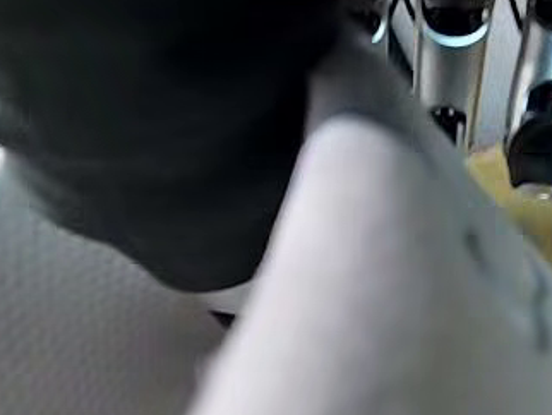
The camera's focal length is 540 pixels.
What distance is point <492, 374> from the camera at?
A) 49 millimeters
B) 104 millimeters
A

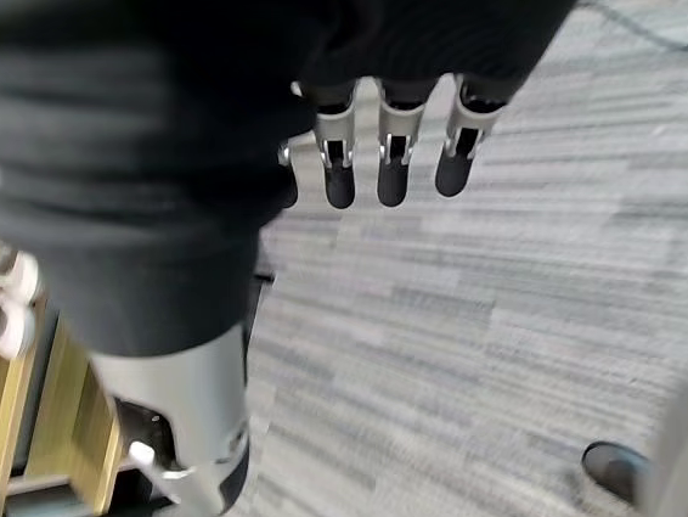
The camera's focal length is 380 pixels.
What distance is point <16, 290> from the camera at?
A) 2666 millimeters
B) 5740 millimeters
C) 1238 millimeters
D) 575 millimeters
D

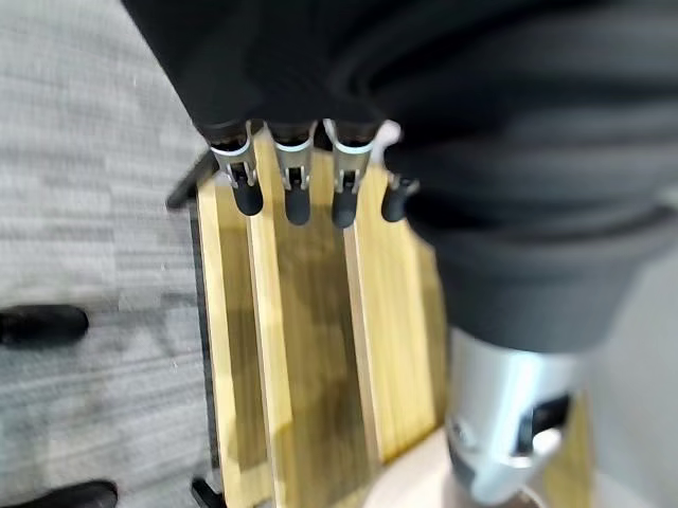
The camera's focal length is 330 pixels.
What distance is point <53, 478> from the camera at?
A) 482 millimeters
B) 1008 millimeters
A

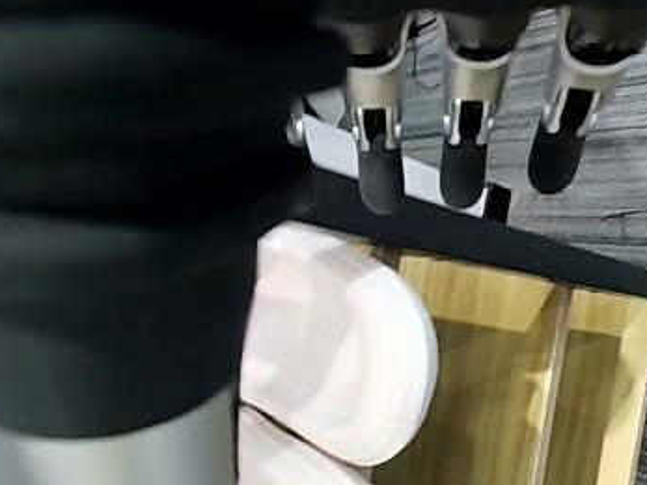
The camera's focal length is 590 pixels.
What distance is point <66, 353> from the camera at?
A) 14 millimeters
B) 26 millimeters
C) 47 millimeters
C

